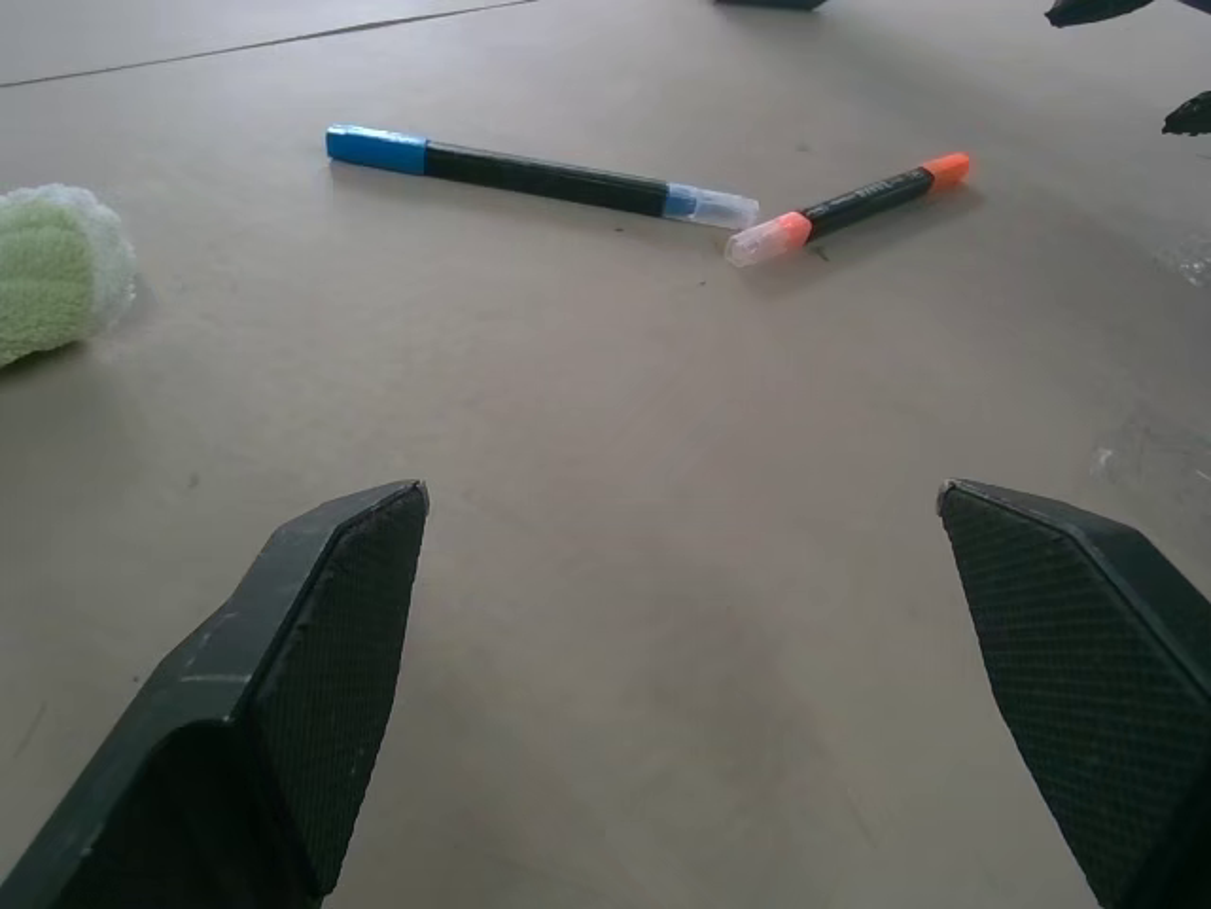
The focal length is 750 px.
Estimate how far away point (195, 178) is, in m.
0.202
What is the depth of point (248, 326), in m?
0.172
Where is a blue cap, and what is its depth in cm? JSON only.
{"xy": [364, 146], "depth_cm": 21.6}
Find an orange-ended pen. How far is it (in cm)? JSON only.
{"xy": [767, 241], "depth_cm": 21.4}
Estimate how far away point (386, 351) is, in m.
0.173
